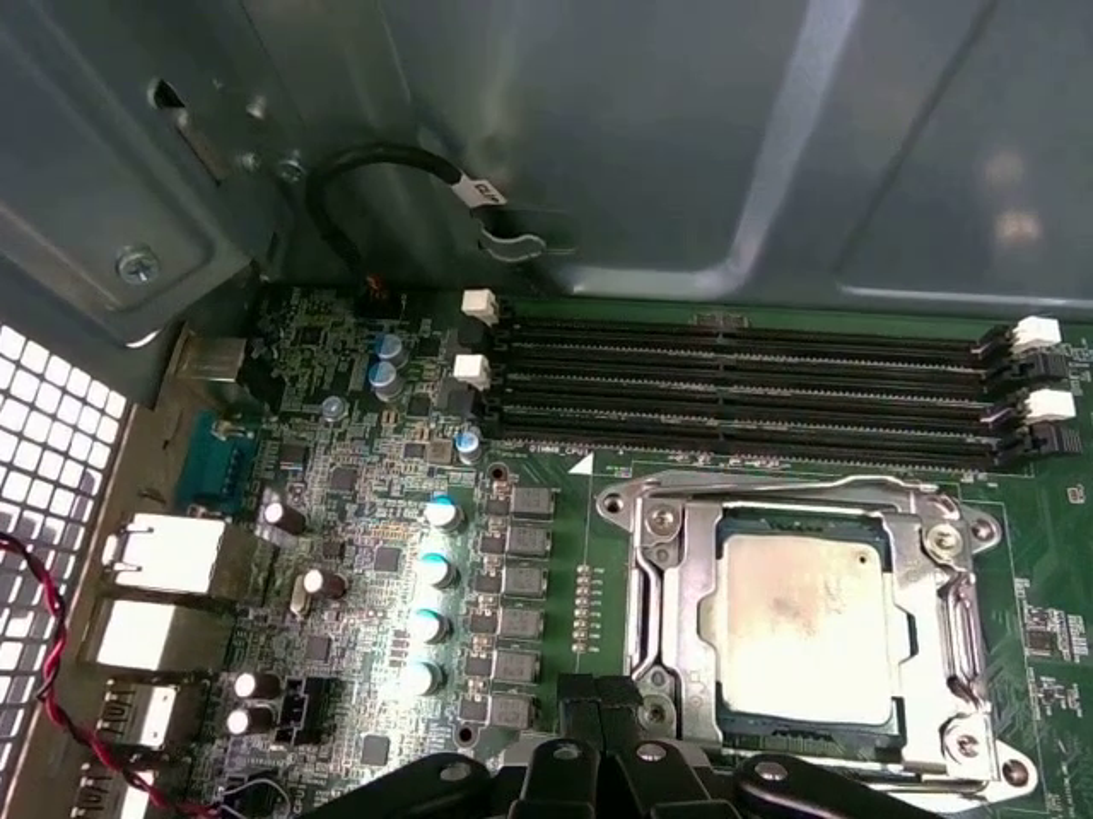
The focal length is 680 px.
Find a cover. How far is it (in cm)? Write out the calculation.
Location: (675, 587)
Endpoints: (625, 630), (981, 637)
Size in the image = √((981 - 625)² + (637 - 630)²) = 356 px
Actual size ≈ 8.4 cm
Depth = focal length · actual size / size in the image = 680 · 8.4 / 356 = 16.0 cm
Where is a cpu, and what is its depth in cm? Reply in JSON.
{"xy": [808, 616], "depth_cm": 16.0}
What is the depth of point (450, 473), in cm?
18.7
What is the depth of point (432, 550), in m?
0.18
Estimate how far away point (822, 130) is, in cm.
13.9
